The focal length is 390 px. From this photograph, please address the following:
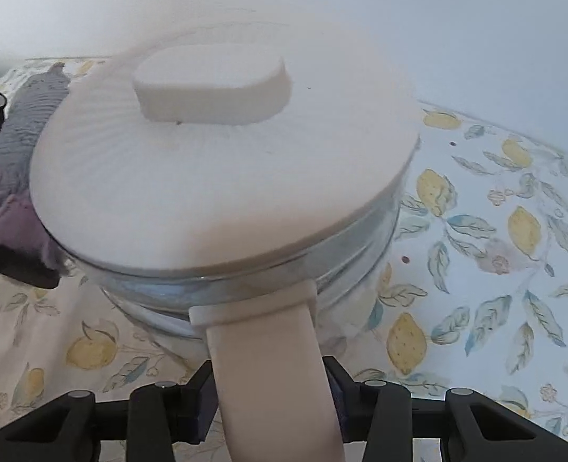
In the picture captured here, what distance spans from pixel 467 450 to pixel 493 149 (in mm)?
351

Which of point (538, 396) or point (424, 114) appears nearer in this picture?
point (538, 396)

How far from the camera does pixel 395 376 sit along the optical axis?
23.3 cm

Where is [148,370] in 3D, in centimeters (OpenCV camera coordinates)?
(-9.2, 9.4, 24.7)

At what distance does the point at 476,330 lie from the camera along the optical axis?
0.804 feet

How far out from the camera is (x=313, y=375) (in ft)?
0.368

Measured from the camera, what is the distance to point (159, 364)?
0.818 ft

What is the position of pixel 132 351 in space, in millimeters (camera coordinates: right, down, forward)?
(-107, 83, 256)

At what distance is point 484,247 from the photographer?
281 millimetres

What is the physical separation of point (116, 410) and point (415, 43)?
394 millimetres

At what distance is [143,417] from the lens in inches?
2.86

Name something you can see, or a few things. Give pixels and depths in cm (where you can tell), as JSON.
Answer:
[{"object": "ribbed cream lid", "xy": [219, 171]}, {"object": "round metal container", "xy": [251, 290]}, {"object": "lemon-print tablecloth", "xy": [510, 255], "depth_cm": 27.5}, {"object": "cream side handle", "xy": [273, 387], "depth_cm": 10.9}]

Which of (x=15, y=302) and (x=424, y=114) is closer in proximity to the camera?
(x=15, y=302)

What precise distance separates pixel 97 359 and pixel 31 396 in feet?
0.213

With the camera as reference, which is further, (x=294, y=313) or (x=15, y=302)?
(x=15, y=302)

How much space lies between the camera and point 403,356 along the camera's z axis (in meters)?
0.240

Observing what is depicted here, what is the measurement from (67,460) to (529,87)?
43.2 centimetres

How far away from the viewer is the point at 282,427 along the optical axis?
105mm
